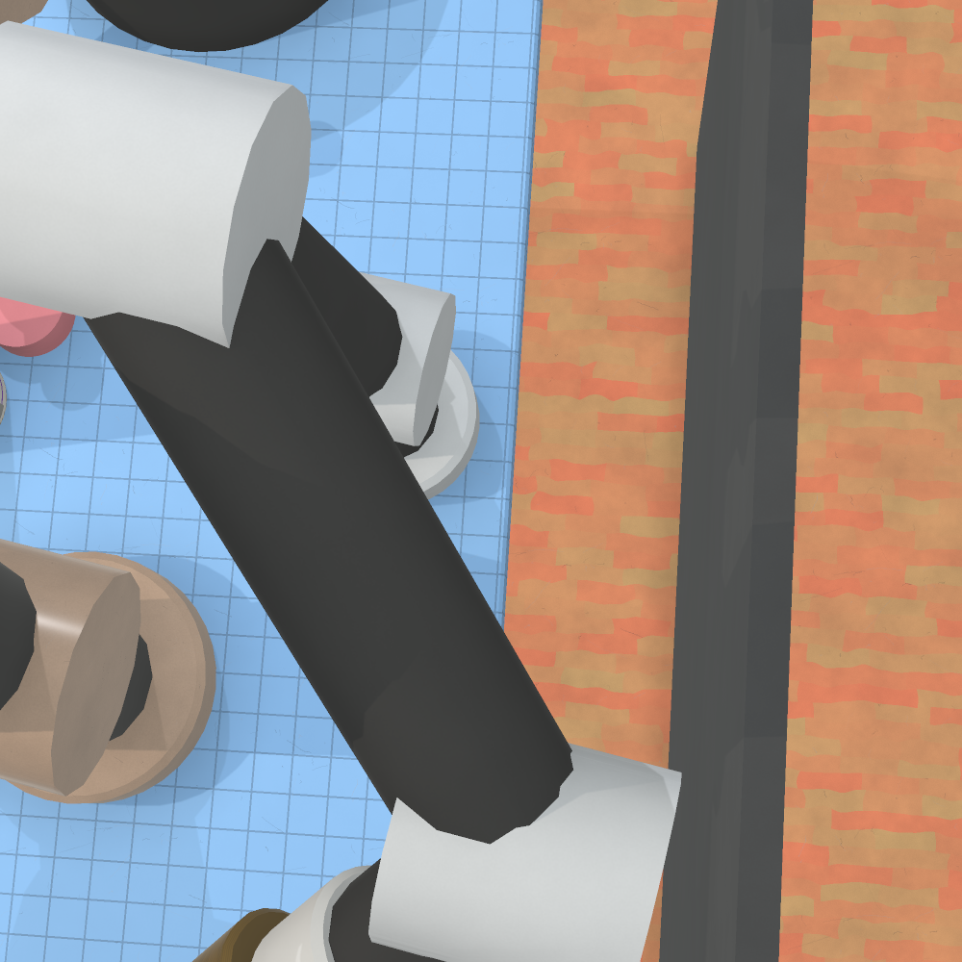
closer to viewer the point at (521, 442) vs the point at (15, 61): The point at (15, 61).
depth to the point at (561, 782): 54.0 centimeters.
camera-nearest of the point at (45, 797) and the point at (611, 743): The point at (45, 797).
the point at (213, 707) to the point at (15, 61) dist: 57.8 centimeters.
